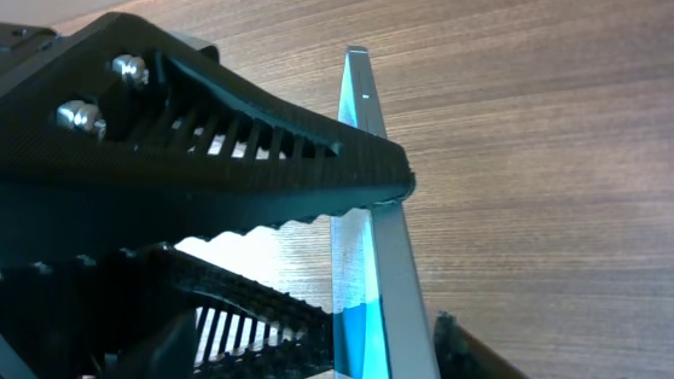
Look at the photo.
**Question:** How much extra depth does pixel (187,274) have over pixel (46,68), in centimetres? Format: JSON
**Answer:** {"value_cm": 7.7}

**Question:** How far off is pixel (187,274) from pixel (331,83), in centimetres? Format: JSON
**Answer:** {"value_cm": 31.2}

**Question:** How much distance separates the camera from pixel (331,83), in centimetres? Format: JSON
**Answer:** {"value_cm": 41.4}

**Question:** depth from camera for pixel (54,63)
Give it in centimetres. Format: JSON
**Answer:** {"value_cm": 6.5}

